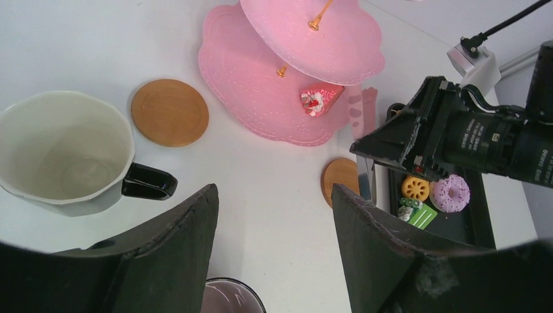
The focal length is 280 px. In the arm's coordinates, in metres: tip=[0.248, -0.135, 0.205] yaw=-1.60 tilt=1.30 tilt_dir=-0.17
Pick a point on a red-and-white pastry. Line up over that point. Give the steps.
Red-and-white pastry: at (318, 100)
Where the gripper would land: (198, 233)
Error right in the picture: about 0.150 m
Error up in the picture: about 0.196 m
Picture right, in the arm's axes = (cos(yaw), sin(yaw)) = (cos(-1.60), sin(-1.60)) = (-0.029, -1.000)
Picture up, in the arm's axes = (-sin(yaw), cos(yaw)) = (1.000, -0.029)
Move = error right * picture right + error up * picture up = 0.150 * (-0.029, -1.000) + 0.196 * (1.000, -0.029) = (0.192, -0.156) m
Target = tip + move = (0.248, -0.135) + (0.192, -0.156) = (0.440, -0.291) m
Length of the move = sqrt(0.192^2 + (-0.156)^2) = 0.247 m
Lined up to begin with (within 0.02 m)? 0.247 >= 0.02, so no
